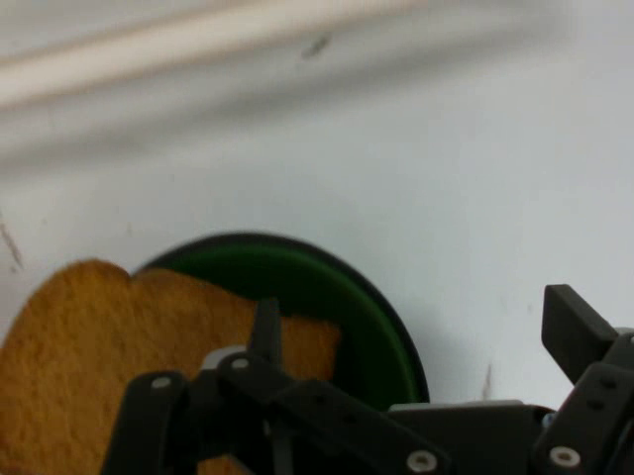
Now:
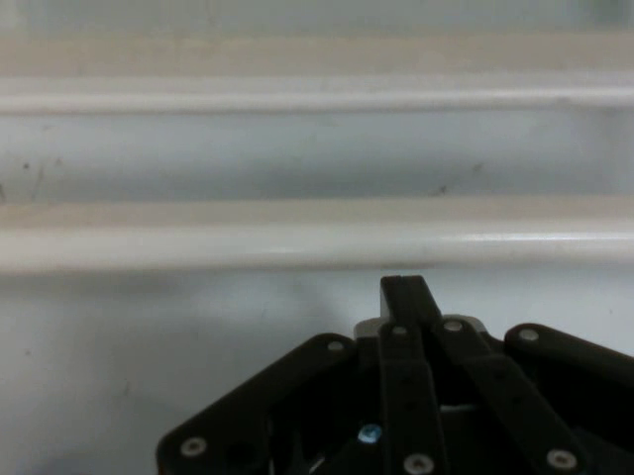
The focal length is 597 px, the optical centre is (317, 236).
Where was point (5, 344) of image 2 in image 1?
[22, 221]
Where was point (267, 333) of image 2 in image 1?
[226, 170]
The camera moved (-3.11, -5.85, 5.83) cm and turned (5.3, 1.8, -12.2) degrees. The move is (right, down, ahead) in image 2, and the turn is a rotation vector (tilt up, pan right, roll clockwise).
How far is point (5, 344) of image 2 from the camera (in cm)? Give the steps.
Match in image 1: (22, 221)
Lens distortion: small
Without the rotation = (22, 221) rotated by (-5.3, -1.8, 12.2) degrees = (3, 211)
Disparity in y = 211 - 344 = -133 px
Pixels from centre = 211 - 236 = -25 px
Depth = (focal length * move down - pixels from centre * move ahead) / disparity = (597 * (-5.85) - (-25) * 5.83) / (-133) = (-3492.45 - (-145.75)) / (-133) = -3346.7 / (-133) = 25.2 cm
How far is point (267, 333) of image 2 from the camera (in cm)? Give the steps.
Match in image 1: (226, 170)
Lens distortion: small
Without the rotation = (226, 170) rotated by (-5.3, -1.8, 12.2) degrees = (218, 205)
Disparity in y = 205 - 333 = -128 px
Pixels from centre = 205 - 236 = -31 px
Depth = (focal length * move down - pixels from centre * move ahead) / disparity = (597 * (-5.85) - (-31) * 5.83) / (-128) = (-3492.45 - (-180.73)) / (-128) = -3311.72 / (-128) = 25.9 cm
